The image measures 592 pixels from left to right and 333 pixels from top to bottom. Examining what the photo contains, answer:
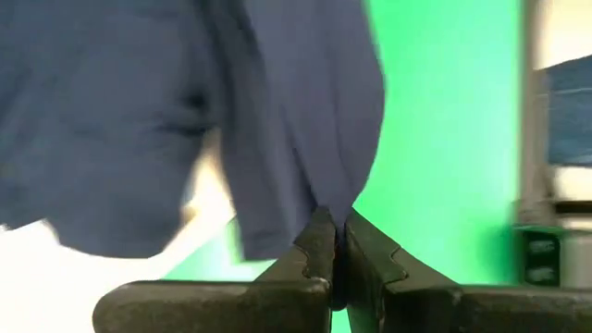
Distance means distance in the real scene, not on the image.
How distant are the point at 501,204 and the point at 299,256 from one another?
22.8 centimetres

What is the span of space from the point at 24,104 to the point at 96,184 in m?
0.089

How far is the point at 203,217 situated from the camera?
23.3cm

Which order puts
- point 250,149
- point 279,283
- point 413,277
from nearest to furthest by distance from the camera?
point 279,283 < point 413,277 < point 250,149

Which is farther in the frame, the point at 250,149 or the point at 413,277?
the point at 250,149

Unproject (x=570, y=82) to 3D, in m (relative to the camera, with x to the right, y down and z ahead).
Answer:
(0.220, -0.070, 0.240)

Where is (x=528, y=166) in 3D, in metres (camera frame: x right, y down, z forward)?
(0.182, -0.003, 0.234)

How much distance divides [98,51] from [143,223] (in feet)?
0.453

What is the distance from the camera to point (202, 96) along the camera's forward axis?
9.15 inches

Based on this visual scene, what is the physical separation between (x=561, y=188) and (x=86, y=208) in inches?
14.26

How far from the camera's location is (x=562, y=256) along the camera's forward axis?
19.4 cm

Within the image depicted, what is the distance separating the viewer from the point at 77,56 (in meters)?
0.231

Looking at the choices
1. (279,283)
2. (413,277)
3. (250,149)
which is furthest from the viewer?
(250,149)

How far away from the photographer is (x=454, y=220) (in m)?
0.233

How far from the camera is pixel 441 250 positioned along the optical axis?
231 millimetres

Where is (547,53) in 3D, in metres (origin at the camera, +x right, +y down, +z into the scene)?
(0.205, -0.096, 0.244)

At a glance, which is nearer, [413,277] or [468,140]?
[413,277]

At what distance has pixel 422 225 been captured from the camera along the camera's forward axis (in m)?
0.234

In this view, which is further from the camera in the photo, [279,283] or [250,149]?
[250,149]

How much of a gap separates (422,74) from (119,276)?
28.8 cm

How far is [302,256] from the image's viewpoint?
6.8 cm

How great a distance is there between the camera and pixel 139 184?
221mm

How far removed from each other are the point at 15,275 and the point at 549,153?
423mm
